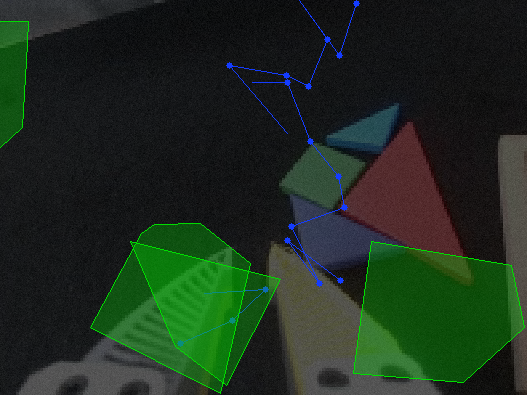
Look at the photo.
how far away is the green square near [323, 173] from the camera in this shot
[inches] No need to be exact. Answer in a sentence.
In this image, the depth of the green square near [323, 173] is roughly 8 inches.
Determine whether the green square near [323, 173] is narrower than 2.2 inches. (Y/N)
Y
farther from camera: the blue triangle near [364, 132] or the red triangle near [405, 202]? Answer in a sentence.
Of the two, the blue triangle near [364, 132] and the red triangle near [405, 202], the farther is the blue triangle.
